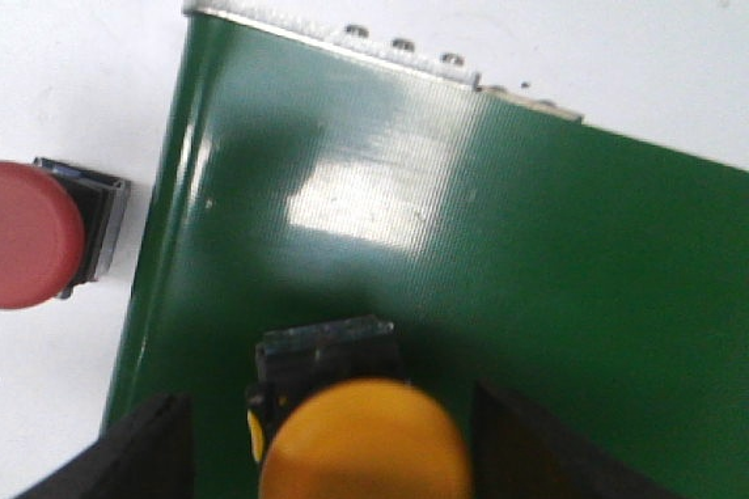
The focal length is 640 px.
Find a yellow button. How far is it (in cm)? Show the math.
Position in the image: (365, 483)
Edge pixels: (259, 487), (470, 487)
Size in pixels = 470 - 259 = 211 px
Physical size ~ 4.0 cm
Depth = focal length * physical size / size in pixels = 640 * 4.0 / 211 = 12.1 cm
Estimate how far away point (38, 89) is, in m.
0.232
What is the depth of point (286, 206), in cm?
17.8
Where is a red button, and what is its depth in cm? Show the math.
Position in the image: (5, 232)
Edge pixels: (5, 163), (5, 307)
Size in pixels = 307 - 163 = 144 px
Physical size ~ 3.7 cm
Depth = focal length * physical size / size in pixels = 640 * 3.7 / 144 = 16.4 cm
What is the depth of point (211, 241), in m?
0.177
